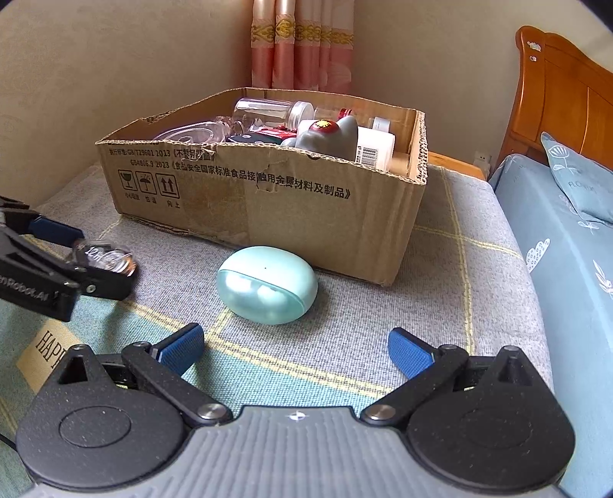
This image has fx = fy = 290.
- How far into the scene is point x=500, y=148, counting from the camera?
- The camera is 0.970 meters from point x=500, y=148.
- How far into the scene is point x=91, y=231, counting from the camera?
- The camera is 0.208 meters from point x=91, y=231.
- How far into the scene is point x=507, y=358, counting from the camera?
- The camera is 0.071 meters from point x=507, y=358.
